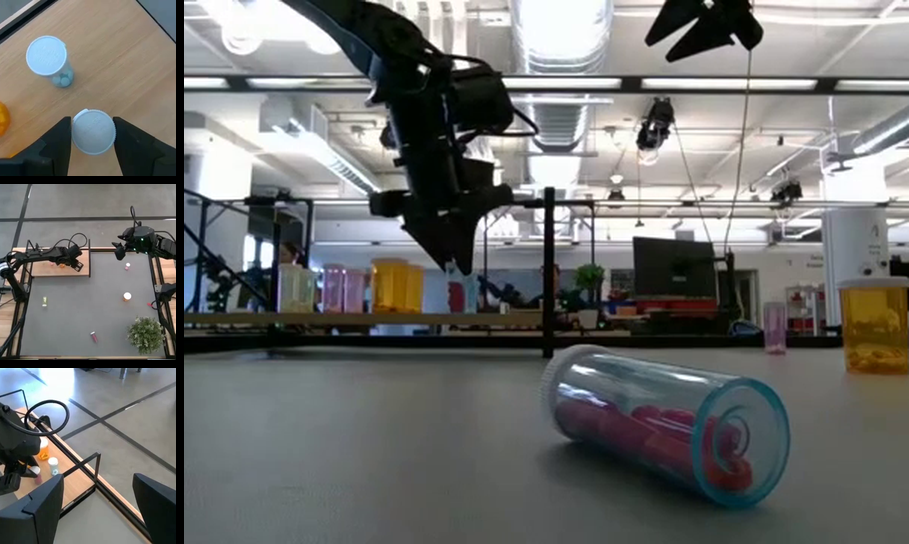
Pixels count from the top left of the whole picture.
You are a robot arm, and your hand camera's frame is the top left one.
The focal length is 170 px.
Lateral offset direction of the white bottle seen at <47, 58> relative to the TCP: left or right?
Left

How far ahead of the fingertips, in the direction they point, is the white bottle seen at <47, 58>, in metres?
Around 0.008 m

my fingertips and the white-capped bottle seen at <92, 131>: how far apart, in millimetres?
Around 12 mm

